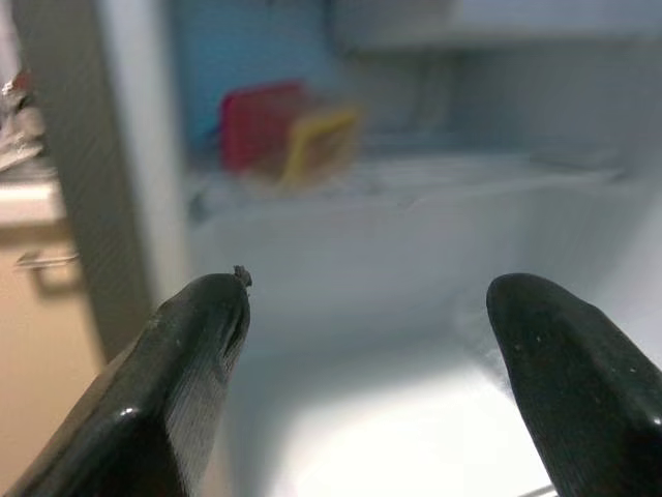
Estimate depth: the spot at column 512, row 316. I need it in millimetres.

89 millimetres

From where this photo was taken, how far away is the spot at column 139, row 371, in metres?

0.062 metres

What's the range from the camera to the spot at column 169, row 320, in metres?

0.073 metres

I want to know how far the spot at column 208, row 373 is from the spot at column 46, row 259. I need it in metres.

0.562 metres

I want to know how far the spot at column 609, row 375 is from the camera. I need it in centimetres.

6.2 centimetres

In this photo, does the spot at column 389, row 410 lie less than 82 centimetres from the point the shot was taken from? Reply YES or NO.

YES

